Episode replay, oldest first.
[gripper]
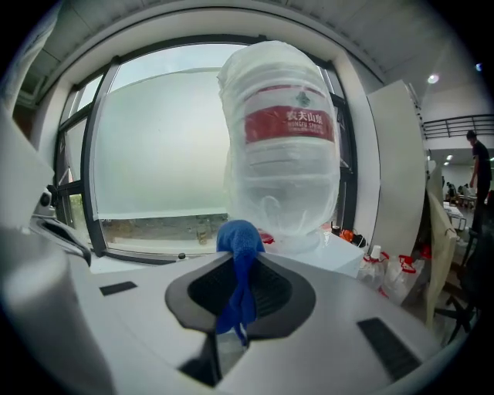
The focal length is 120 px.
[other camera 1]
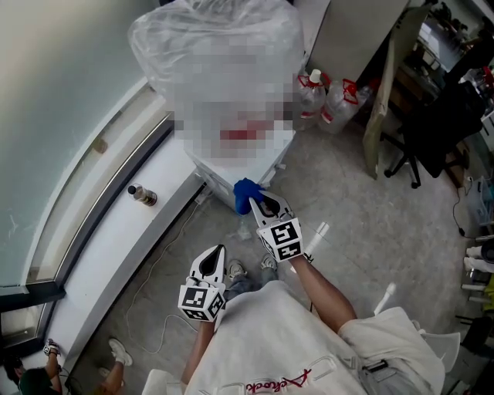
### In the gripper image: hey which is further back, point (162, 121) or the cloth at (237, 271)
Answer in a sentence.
Point (162, 121) is farther.

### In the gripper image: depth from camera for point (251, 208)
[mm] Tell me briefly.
About 212 mm from the camera.

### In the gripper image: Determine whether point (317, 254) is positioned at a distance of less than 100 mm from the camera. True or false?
false

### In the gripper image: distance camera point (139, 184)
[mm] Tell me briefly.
Close to 717 mm.

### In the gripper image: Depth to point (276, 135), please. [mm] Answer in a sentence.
It's about 168 mm away.

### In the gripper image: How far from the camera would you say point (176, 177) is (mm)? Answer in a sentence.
It's 768 mm away.

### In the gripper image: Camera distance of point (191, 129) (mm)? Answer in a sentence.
Point (191, 129) sits about 744 mm away.

